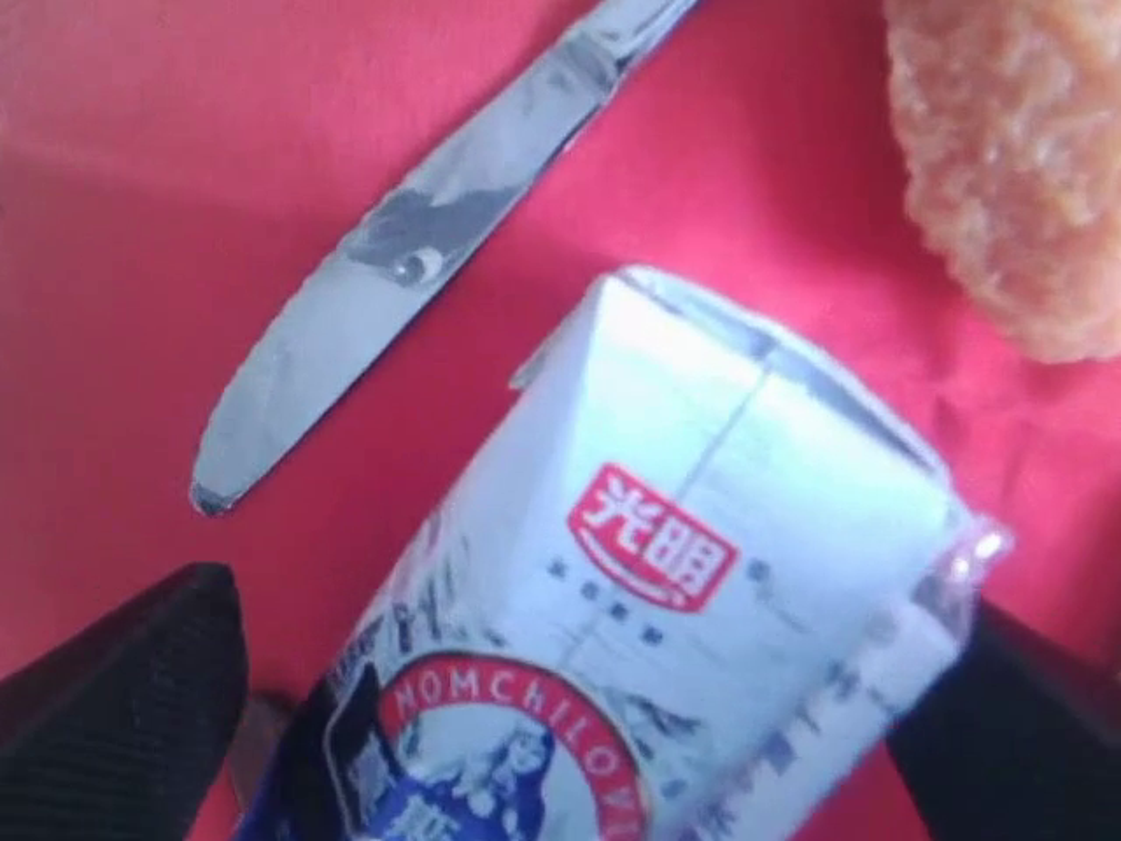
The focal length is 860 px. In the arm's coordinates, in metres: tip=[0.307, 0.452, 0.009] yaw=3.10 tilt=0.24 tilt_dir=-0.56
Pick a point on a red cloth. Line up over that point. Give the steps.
Red cloth: at (197, 148)
Spot straight below the gripper: (567, 627)
Error right in the image: about -0.068 m
Error up in the image: about 0.063 m
Image right, in the arm's axes = (cos(yaw), sin(yaw)) = (cos(3.10), sin(3.10)) = (-0.999, 0.042)
Image up, in the arm's axes = (-sin(yaw), cos(yaw)) = (-0.042, -0.999)
Move = error right * image right + error up * image up = -0.068 * (-0.999, 0.042) + 0.063 * (-0.042, -0.999) = (0.065, -0.066) m
New position = tip + move = (0.307, 0.452) + (0.065, -0.066) = (0.372, 0.386) m
Distance to move = sqrt(0.065^2 + (-0.066)^2) = 0.093 m
Already lined up (within 0.02 m)? 0.093 >= 0.02, so no
